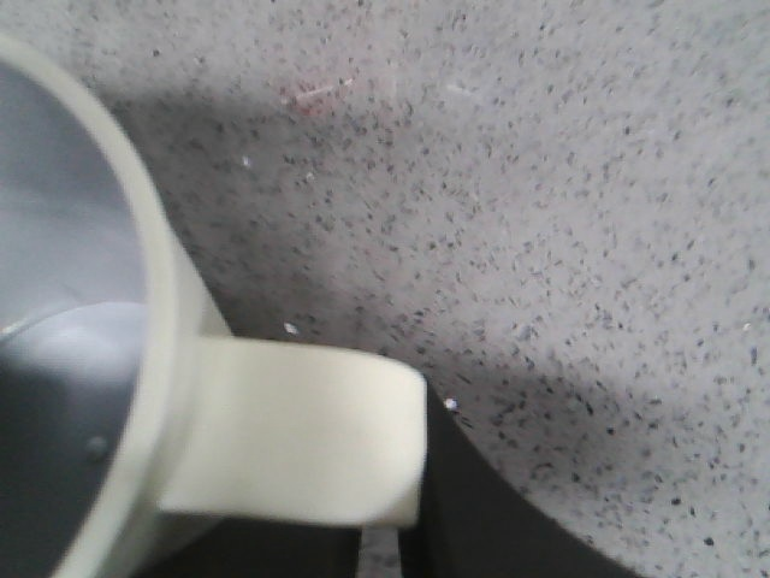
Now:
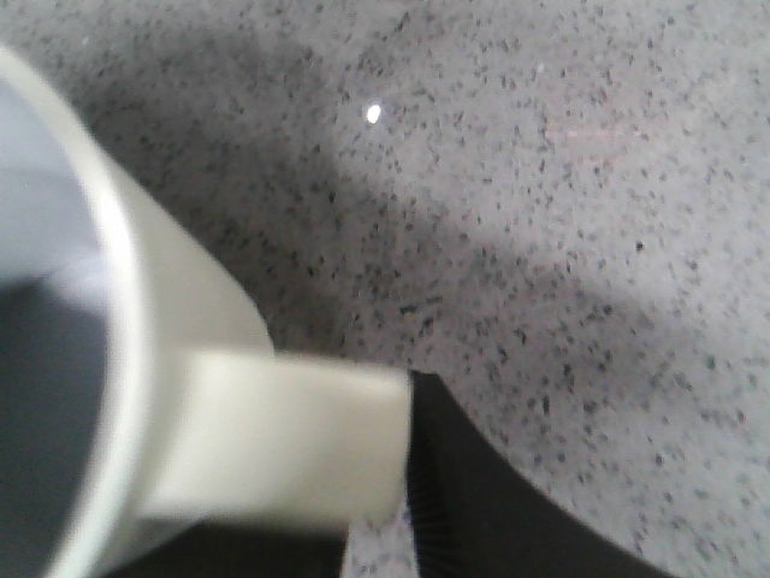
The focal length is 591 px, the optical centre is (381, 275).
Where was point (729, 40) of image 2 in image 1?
out of view
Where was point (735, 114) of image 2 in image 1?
out of view
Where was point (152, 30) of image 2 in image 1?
out of view
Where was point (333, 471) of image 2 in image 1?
moved
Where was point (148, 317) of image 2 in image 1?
moved
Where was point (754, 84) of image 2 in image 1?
out of view
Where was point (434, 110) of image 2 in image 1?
out of view
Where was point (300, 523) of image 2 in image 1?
on the gripper
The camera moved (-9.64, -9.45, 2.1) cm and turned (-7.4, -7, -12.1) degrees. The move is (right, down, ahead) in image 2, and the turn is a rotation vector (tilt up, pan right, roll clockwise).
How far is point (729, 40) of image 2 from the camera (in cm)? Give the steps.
Match in image 1: out of view, so can't triangulate
Depth by eye ≈ 17.8 cm
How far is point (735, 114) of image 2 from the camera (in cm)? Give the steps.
Match in image 1: out of view, so can't triangulate
Depth by eye ≈ 17.2 cm
